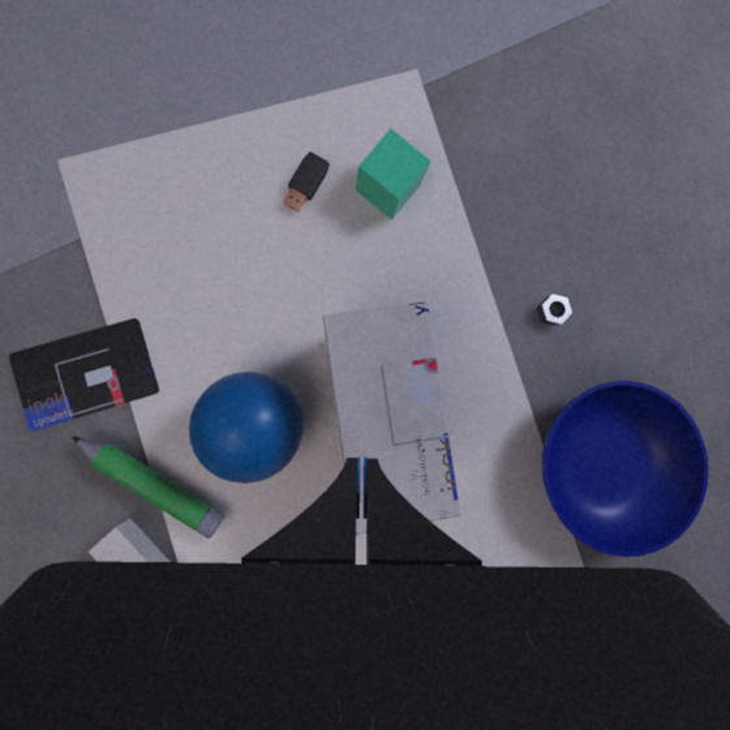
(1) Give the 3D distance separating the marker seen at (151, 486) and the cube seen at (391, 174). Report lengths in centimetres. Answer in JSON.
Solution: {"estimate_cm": 25.1}
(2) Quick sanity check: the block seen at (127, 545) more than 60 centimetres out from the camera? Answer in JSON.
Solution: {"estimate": false}
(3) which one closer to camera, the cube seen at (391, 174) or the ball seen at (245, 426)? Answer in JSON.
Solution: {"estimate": "ball"}
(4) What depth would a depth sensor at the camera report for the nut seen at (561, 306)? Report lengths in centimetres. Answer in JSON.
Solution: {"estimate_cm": 31.0}
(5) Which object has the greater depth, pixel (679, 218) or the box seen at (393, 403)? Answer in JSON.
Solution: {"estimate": "pixel (679, 218)"}
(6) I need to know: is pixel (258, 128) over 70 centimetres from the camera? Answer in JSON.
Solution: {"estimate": false}
